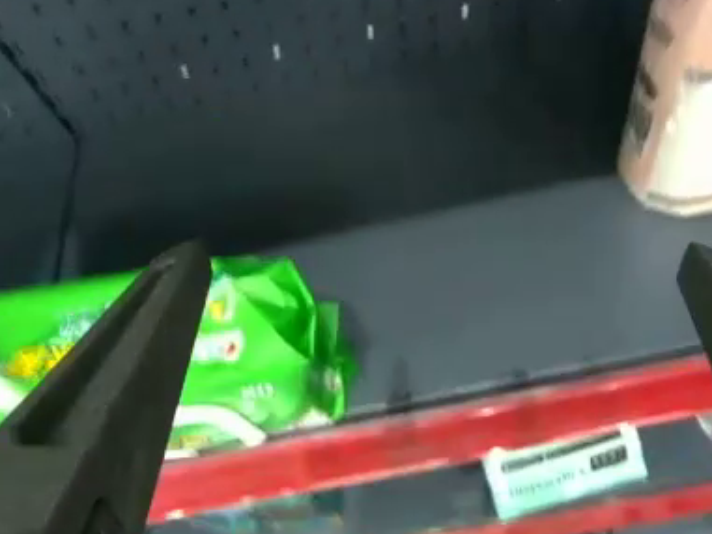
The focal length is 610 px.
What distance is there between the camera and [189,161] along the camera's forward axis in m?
0.518

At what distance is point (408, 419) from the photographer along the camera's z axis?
0.352 meters

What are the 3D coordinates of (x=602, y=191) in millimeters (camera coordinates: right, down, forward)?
(167, -51, 411)

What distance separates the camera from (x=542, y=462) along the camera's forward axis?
2.151 ft

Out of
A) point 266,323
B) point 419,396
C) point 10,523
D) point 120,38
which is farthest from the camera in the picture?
point 120,38

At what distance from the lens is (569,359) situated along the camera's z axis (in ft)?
1.140

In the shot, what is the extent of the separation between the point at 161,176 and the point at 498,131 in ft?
0.885

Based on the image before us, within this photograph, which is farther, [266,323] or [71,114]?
[71,114]

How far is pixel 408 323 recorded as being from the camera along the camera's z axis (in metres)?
0.384

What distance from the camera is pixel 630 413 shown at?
1.103ft

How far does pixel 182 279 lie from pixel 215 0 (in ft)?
1.344

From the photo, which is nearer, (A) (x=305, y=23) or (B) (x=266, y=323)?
(B) (x=266, y=323)

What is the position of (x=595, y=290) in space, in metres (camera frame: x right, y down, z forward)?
(0.146, 0.015, 0.369)

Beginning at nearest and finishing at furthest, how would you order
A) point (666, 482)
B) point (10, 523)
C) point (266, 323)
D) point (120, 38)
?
point (10, 523) < point (266, 323) < point (120, 38) < point (666, 482)

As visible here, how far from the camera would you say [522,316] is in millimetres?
369

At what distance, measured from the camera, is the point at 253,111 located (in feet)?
1.750

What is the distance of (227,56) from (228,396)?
12.86 inches

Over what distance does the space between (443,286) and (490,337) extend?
48mm

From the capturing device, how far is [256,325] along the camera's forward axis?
27.7 centimetres

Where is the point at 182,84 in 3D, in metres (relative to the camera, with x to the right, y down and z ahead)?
(-0.141, -0.148, 0.525)

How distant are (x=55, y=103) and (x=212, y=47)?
0.140 meters

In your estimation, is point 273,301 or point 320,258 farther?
point 320,258

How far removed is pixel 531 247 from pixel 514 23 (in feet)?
0.693
